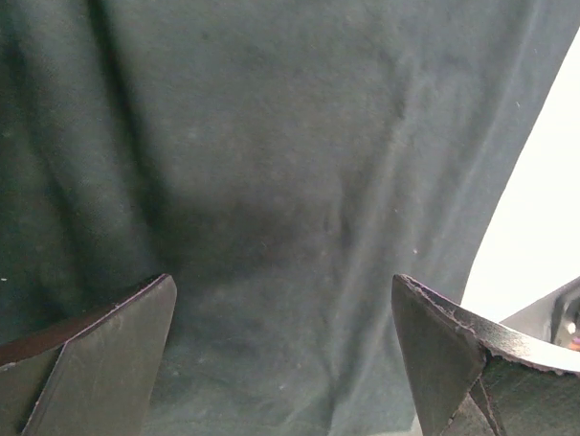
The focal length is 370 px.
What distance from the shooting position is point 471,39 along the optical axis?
0.188 meters

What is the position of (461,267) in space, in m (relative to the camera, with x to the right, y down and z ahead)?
(0.122, 0.035, 0.259)

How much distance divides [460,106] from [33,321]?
221 millimetres

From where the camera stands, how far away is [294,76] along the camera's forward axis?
0.493 ft

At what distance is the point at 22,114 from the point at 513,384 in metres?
0.144

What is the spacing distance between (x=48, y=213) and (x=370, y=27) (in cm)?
14.4

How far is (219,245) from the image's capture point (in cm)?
16.2

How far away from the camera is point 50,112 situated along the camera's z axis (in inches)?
4.63

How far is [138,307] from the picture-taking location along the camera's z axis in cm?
11.5

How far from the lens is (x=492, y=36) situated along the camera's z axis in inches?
7.64

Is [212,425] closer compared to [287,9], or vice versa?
[287,9]

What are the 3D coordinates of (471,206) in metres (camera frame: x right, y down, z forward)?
(0.118, -0.007, 0.238)

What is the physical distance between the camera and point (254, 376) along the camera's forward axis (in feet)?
0.659

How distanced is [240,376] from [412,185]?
13.8 cm

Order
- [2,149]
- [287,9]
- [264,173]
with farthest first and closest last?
1. [264,173]
2. [287,9]
3. [2,149]

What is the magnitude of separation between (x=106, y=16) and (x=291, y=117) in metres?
0.073

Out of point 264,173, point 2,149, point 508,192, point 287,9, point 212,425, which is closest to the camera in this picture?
point 2,149

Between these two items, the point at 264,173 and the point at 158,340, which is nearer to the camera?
the point at 158,340

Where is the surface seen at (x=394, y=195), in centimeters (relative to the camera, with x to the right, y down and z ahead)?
(5.7, -1.2, 20.2)

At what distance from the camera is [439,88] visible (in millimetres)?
189

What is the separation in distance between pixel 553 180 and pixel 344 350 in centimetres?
20.8

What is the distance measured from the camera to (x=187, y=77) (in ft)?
0.434

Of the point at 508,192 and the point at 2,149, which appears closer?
the point at 2,149
